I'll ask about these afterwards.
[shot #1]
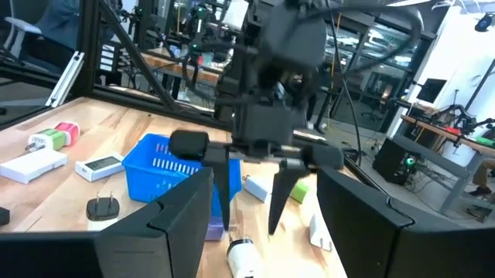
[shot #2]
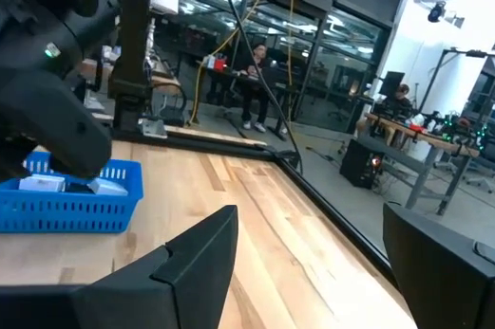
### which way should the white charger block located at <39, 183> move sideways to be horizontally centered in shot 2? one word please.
Right

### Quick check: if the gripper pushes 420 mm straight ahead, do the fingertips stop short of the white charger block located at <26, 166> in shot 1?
No

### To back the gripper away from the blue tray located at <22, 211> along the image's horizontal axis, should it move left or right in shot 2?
Right

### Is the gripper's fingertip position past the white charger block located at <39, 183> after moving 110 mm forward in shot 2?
No

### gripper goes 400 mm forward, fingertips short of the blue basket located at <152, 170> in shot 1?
No

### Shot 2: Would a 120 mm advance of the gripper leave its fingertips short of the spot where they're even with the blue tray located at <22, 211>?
Yes

